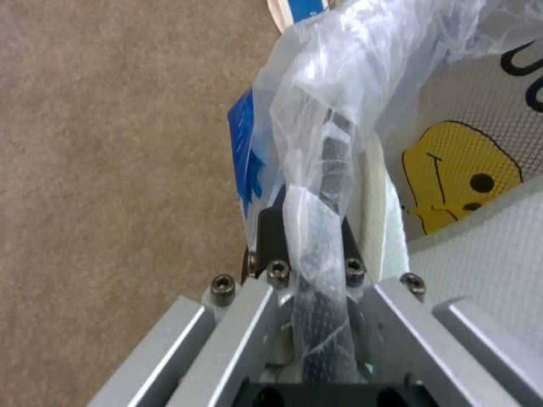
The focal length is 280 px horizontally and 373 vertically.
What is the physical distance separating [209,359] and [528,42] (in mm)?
194

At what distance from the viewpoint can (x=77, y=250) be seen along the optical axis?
35.7 centimetres

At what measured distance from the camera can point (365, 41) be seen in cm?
11.7

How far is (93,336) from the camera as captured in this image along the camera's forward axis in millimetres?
334

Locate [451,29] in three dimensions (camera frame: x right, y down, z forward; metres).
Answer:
(0.095, -0.069, 0.143)

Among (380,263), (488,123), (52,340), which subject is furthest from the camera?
(52,340)

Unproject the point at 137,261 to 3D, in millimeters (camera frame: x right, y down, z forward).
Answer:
(-178, 56, 367)

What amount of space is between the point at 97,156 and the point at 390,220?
0.412 m

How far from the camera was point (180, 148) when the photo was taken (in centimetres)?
42.1

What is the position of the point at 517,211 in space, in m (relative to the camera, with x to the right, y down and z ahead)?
(0.169, 0.003, 0.187)

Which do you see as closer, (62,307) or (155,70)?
(62,307)

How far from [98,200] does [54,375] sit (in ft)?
0.546

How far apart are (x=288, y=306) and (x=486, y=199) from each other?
198 mm

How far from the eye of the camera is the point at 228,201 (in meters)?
0.413

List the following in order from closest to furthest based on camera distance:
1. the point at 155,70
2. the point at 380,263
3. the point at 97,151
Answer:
1. the point at 380,263
2. the point at 97,151
3. the point at 155,70

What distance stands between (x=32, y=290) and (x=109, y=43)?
1.003 ft

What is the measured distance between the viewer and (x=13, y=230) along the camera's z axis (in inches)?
13.82

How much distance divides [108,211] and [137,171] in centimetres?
5.7

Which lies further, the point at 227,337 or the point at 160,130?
the point at 160,130

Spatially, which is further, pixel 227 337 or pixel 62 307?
pixel 62 307

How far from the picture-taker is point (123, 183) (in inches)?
15.45

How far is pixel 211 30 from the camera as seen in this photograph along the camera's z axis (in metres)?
0.498

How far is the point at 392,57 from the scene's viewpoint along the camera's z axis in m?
0.123
